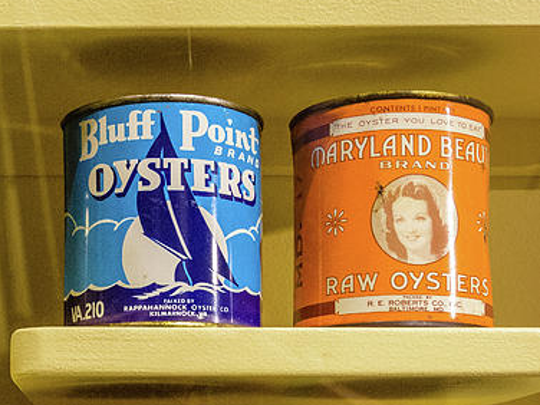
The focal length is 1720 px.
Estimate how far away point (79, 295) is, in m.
0.709
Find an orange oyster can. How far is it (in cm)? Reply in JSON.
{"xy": [394, 211], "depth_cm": 69.8}
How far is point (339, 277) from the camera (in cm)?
70.6
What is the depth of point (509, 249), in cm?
82.5
